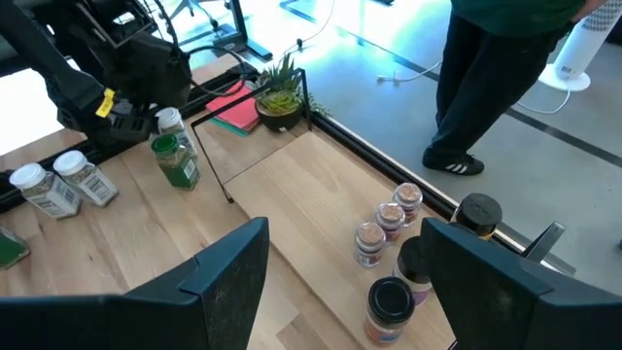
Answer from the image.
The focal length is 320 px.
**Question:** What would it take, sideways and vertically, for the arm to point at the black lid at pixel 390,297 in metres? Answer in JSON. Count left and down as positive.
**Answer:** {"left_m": -0.059, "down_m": 0.159}

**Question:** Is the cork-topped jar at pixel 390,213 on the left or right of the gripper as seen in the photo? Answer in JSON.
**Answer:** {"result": "right"}

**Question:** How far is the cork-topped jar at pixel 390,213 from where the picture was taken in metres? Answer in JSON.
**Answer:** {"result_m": 0.412}

